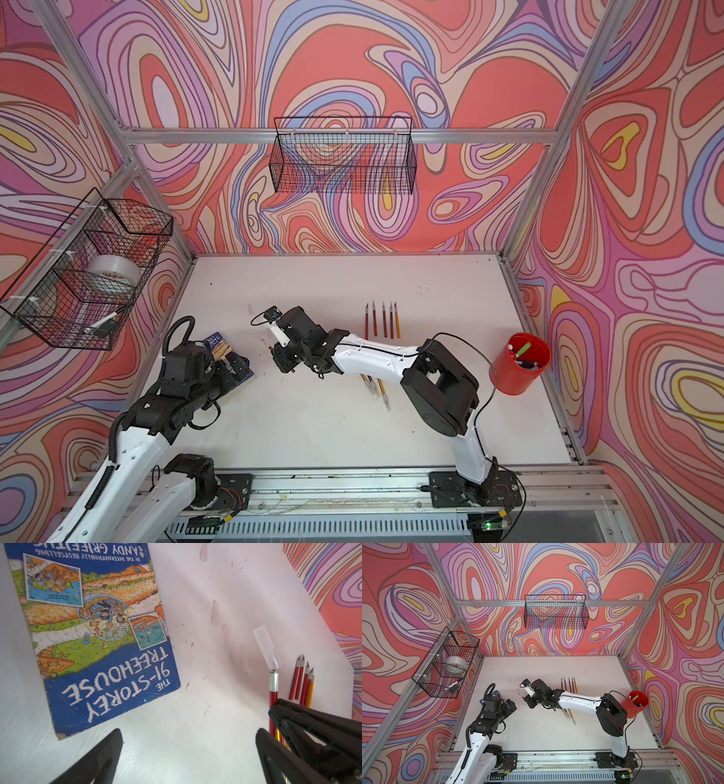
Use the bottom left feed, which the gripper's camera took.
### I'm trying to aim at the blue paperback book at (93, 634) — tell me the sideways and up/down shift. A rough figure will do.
Roughly 96 mm left and 47 mm up.

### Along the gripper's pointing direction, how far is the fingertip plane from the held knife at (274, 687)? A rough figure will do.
54 mm from the fingertips.

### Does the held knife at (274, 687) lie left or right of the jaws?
The answer is right.

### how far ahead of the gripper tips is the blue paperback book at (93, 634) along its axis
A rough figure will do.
I'd say 72 mm.

